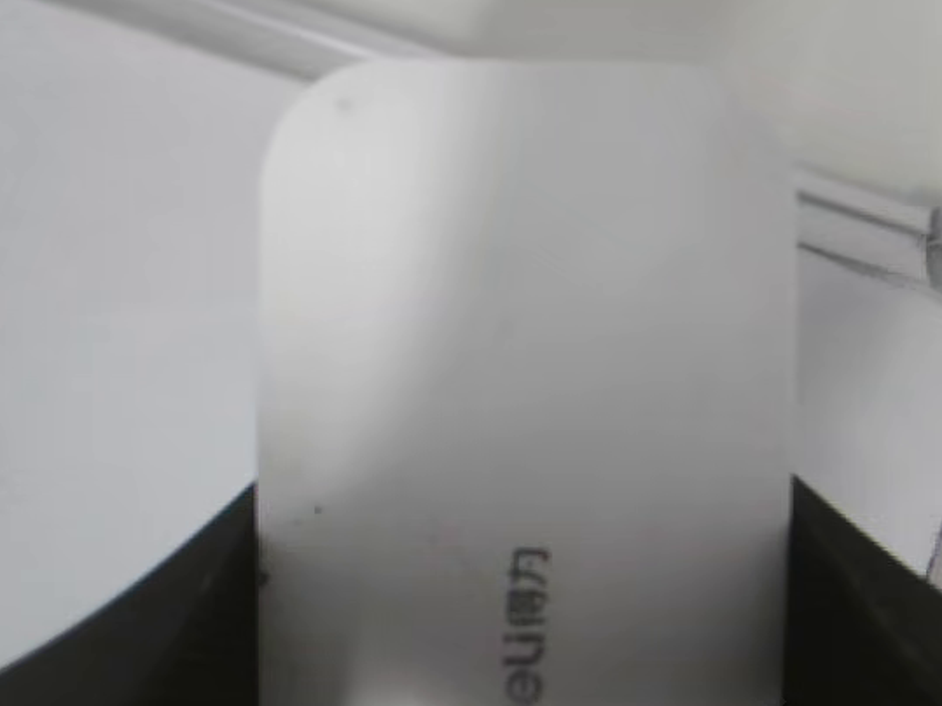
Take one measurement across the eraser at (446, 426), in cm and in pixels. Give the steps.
Actual span ≈ 5.8 cm
Edge pixels: (260, 425), (787, 429)
Apparent span = √((787 - 260)² + (429 - 425)²) = 527 px
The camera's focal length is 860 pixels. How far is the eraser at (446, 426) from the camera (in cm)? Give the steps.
Depth = focal length · actual span / apparent span = 860 · 5.8 / 527 = 9.5 cm
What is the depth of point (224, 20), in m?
0.21
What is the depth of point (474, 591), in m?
0.09
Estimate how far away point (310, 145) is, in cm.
9.3
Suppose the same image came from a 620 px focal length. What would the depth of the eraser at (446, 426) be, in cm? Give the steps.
Depth = focal length · actual span / apparent span = 620 · 5.8 / 527 = 6.8 cm
